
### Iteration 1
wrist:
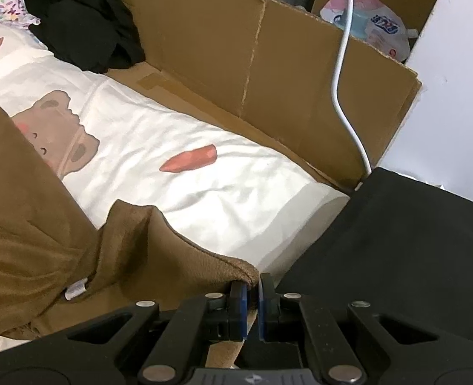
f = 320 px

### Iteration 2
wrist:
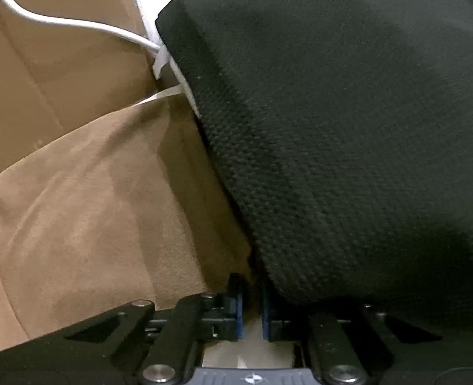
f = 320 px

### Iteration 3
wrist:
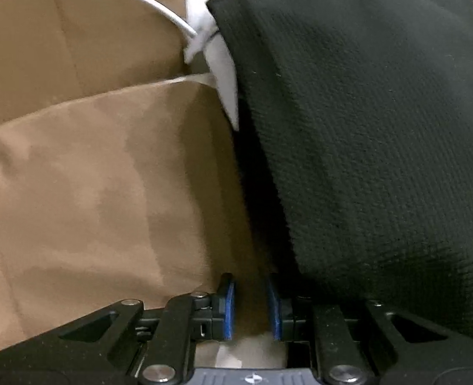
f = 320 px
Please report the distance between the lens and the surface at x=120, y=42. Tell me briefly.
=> 262mm or so.
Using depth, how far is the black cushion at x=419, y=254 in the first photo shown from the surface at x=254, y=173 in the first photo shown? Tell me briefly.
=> Straight line: 239mm.
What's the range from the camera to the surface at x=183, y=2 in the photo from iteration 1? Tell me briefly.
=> 477mm.
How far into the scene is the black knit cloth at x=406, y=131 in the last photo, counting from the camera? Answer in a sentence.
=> It's roughly 104mm from the lens.
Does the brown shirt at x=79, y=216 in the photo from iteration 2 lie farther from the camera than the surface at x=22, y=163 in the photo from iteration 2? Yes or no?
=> no
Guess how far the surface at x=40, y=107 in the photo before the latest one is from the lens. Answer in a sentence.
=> Its depth is about 269mm.
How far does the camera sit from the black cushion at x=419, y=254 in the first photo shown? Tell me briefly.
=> Roughly 267mm.
